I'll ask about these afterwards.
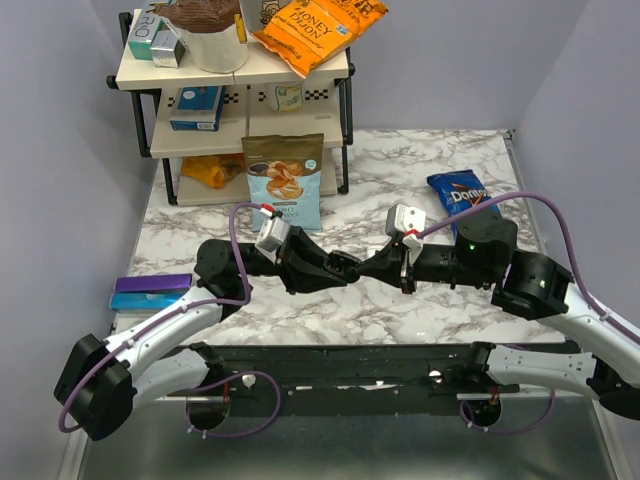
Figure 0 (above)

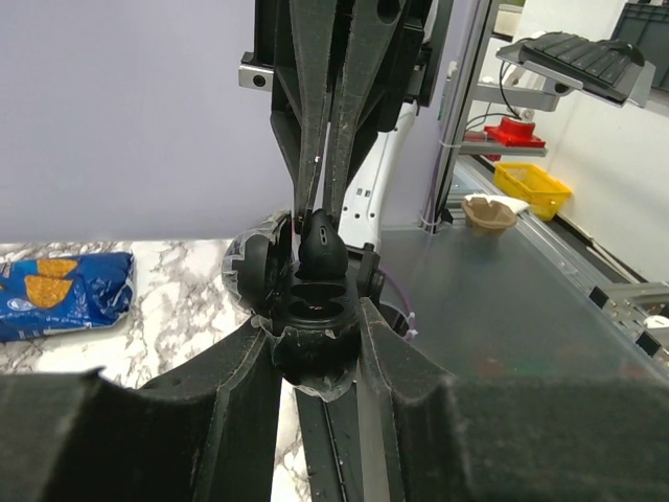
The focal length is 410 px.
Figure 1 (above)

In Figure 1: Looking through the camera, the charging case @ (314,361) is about 98 mm away.
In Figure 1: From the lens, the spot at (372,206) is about 494 mm away.
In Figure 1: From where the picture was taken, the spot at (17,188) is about 669 mm away.
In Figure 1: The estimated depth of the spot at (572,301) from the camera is 716 mm.
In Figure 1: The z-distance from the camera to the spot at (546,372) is 571 mm.
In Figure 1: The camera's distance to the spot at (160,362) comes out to 513 mm.
